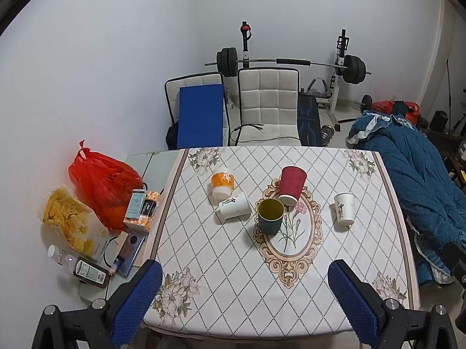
1. If this photo were printed on thin paper and viewed from the back against a light, which side would the white paper cup @ <344, 201> be on, left or right?
A: left
B: right
A
2. To set a cup down as far from the white paper cup @ <344, 201> as possible, which side of the image should it go on, left or right?
A: right
B: left
B
